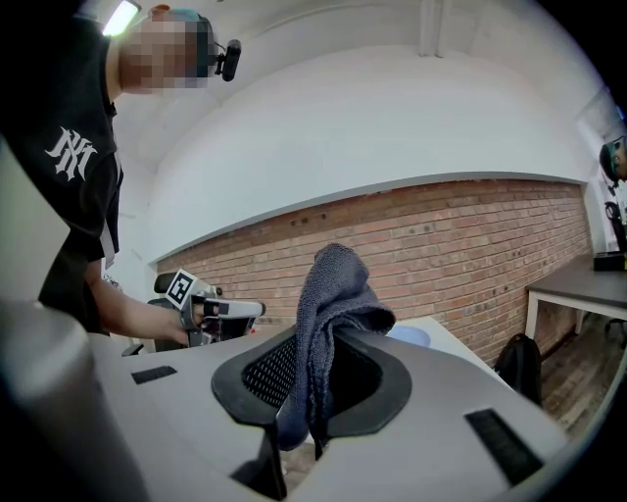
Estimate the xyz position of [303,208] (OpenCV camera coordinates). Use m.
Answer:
(-0.059, -0.239, 0.804)

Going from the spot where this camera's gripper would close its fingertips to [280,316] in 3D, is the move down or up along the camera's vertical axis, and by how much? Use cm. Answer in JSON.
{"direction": "down", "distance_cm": 35.3}

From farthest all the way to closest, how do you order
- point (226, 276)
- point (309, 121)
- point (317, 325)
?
point (226, 276) > point (309, 121) > point (317, 325)

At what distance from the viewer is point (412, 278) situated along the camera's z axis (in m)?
0.675

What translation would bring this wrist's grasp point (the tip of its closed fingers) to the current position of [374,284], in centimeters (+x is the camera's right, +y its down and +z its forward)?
(32.5, 12.3, 62.4)

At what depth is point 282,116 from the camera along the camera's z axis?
83.7 centimetres

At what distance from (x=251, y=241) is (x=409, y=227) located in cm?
98.6

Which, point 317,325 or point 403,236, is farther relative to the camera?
point 403,236

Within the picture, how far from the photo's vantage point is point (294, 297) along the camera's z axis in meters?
0.854

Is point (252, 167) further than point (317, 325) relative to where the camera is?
Yes

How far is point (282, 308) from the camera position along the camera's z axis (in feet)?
2.853

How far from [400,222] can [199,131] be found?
7.340ft

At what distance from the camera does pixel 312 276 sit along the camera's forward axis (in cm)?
9.5

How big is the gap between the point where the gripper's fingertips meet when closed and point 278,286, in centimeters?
83.0

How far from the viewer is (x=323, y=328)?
8.6cm

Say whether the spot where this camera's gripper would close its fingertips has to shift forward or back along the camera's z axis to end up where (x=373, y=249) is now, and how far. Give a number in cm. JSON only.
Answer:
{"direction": "forward", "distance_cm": 64.4}

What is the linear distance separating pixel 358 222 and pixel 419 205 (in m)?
0.364

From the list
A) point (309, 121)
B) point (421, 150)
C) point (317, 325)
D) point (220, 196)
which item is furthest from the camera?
point (220, 196)

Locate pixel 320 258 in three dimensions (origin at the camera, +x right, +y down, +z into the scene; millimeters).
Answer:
(5, 5, 99)

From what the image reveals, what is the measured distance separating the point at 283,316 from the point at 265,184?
2.631 feet

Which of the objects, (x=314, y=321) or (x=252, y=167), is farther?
(x=252, y=167)

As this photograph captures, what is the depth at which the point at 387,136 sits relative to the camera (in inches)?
24.94

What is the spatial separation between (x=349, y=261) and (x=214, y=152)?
1.552m

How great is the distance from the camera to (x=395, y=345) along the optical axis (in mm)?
66

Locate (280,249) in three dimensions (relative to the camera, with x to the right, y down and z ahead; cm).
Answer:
(-20.7, -1.0, 91.0)

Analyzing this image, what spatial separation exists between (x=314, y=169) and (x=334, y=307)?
0.795 m

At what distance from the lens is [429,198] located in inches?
26.68
